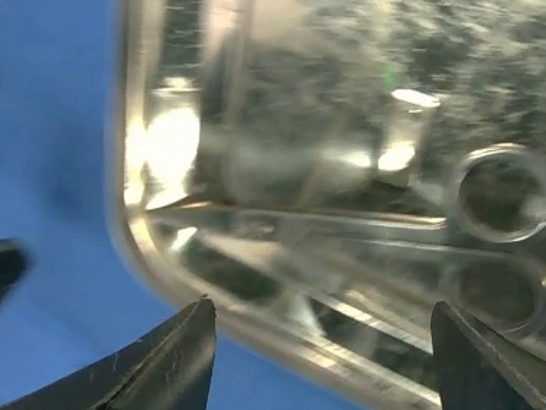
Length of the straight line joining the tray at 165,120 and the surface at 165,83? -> around 1.2 cm
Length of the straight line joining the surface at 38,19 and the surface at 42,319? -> around 13.4 cm
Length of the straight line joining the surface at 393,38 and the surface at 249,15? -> around 4.4 cm
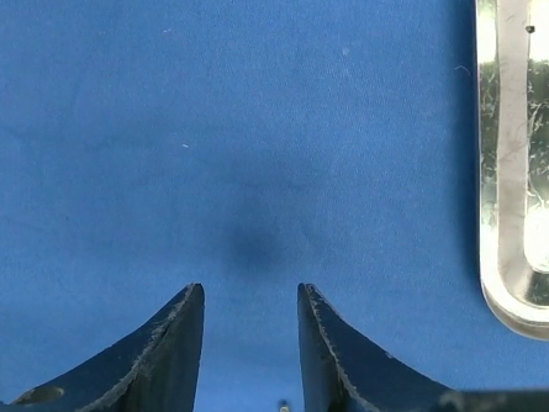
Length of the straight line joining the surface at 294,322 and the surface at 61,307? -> around 9.3 cm
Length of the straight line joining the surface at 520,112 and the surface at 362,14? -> around 6.3 cm
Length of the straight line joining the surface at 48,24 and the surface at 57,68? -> around 1.4 cm
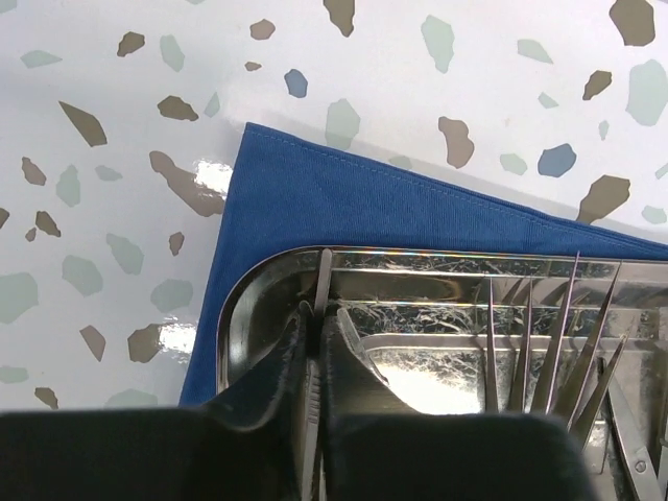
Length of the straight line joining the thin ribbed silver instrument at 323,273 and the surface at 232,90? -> around 7.2 cm
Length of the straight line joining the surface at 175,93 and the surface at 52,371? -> around 11.2 cm
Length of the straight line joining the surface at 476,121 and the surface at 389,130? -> around 3.3 cm
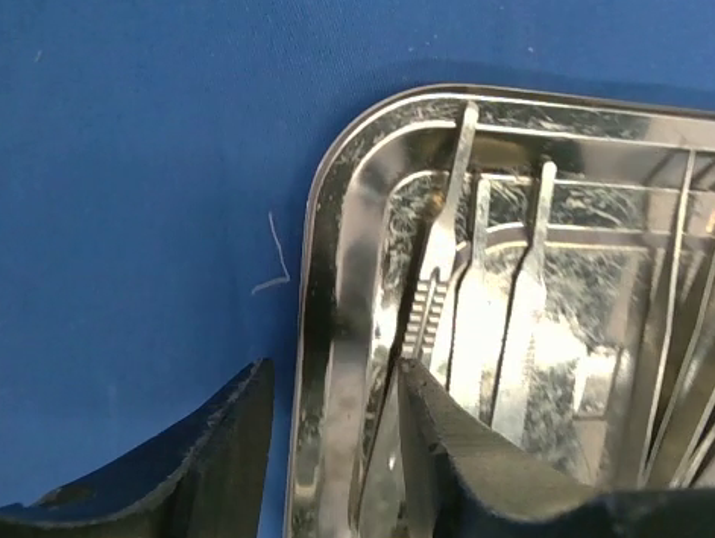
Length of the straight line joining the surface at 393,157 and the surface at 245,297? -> around 5.2 cm
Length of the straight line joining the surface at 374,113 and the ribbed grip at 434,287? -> around 4.7 cm
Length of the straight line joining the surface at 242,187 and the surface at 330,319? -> around 4.1 cm
